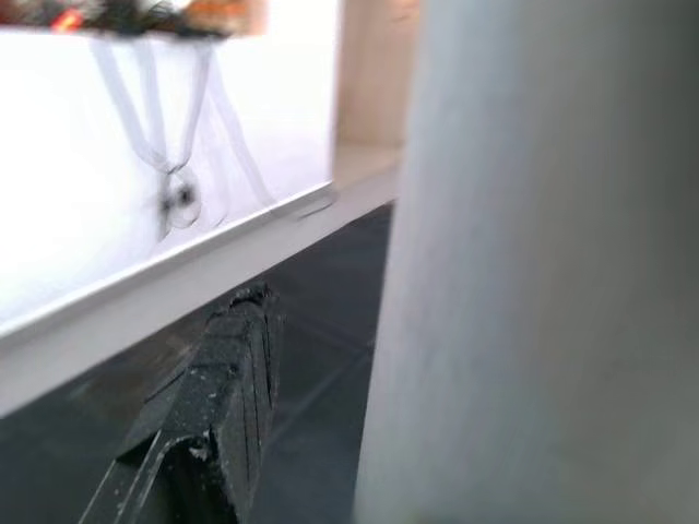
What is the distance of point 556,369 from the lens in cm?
5.0

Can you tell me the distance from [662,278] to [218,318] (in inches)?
2.88

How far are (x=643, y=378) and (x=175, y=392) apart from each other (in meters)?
0.064

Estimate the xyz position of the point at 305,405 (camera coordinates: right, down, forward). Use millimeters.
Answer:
(-33, 108, 323)

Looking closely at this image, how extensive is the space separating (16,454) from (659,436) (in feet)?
1.088

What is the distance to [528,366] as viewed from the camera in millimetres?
52

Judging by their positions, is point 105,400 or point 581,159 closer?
point 581,159

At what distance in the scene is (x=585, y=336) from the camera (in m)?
0.048

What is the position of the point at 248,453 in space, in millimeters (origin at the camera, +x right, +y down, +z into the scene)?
(-16, 31, 70)

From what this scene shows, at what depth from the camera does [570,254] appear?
0.158 feet

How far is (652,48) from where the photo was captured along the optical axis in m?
0.062

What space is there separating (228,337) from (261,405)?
0.013 m

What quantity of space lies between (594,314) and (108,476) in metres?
0.067

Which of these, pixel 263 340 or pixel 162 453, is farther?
pixel 263 340

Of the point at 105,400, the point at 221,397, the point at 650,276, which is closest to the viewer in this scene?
the point at 650,276

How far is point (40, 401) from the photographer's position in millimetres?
296

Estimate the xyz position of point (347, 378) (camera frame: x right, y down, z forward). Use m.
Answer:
(-0.003, 0.096, 0.352)

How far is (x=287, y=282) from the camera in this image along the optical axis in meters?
0.464

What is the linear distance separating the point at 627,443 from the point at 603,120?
3.6 centimetres

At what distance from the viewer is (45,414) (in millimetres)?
289

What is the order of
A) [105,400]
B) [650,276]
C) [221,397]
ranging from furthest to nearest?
[105,400]
[221,397]
[650,276]

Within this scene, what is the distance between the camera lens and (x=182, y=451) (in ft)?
0.202

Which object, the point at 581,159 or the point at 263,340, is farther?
the point at 263,340
